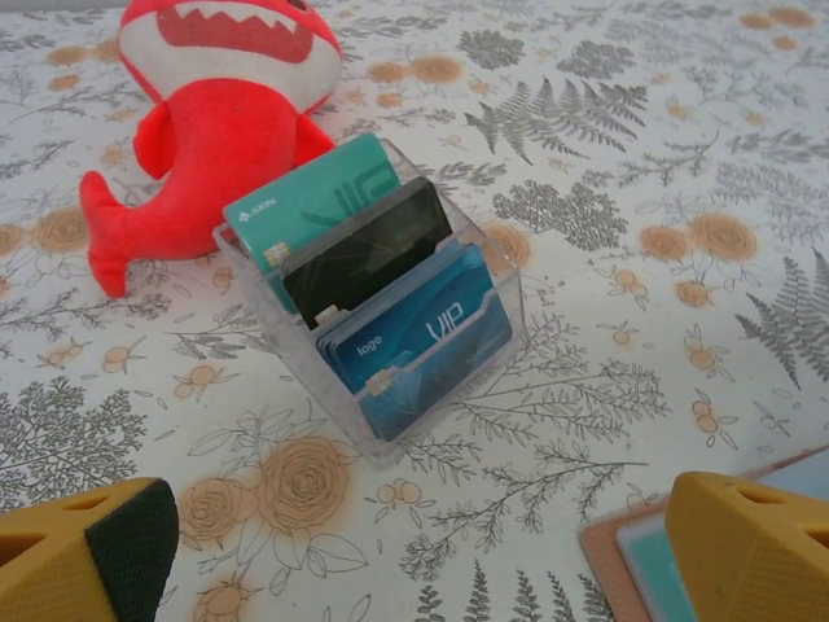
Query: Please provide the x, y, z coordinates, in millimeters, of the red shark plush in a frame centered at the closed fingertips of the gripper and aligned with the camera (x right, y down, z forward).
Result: (-98, -165, 185)
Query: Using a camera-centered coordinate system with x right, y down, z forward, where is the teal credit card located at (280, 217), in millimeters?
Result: (-60, -44, 236)
